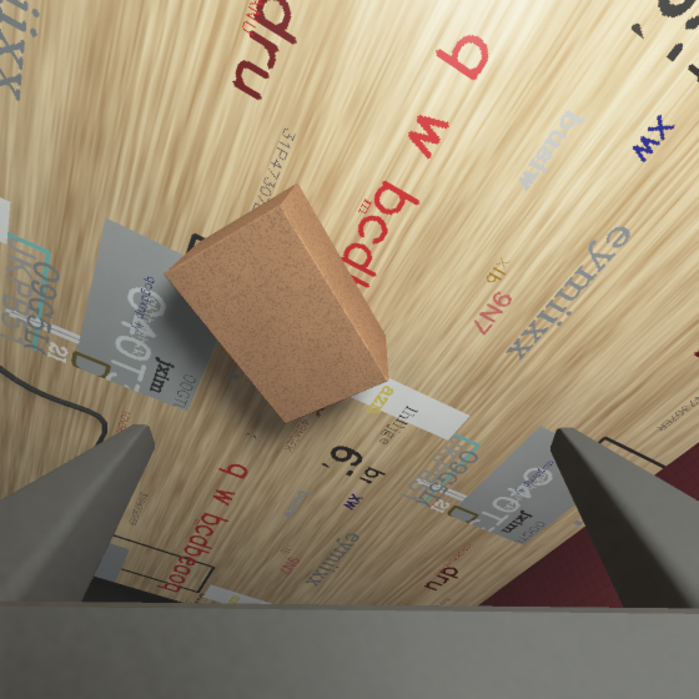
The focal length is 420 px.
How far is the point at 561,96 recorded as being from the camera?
0.648ft

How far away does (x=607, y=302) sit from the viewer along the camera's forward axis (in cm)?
25.1

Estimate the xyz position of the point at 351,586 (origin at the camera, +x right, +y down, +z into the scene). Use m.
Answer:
(0.002, 0.236, 0.419)

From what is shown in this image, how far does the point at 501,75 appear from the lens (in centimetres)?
19.4

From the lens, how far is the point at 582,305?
252mm

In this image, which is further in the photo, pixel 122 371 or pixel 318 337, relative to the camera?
pixel 122 371

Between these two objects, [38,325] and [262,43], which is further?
[38,325]

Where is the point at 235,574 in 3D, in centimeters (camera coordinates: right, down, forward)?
(-11.3, 22.3, 41.7)

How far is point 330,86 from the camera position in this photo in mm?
199

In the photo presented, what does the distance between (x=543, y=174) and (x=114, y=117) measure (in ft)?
0.716

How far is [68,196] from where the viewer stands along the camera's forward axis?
23.0 cm

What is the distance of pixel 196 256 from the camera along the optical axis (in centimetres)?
19.2

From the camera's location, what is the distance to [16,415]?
12.45 inches

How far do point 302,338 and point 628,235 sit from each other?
0.186 meters

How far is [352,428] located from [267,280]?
15.1 centimetres

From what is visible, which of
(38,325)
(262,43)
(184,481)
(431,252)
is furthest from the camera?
(184,481)

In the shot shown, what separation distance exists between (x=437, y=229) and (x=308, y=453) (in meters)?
0.192

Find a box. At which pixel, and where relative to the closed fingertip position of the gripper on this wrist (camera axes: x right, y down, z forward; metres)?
(285, 307), offset (-0.032, -0.039, 0.112)
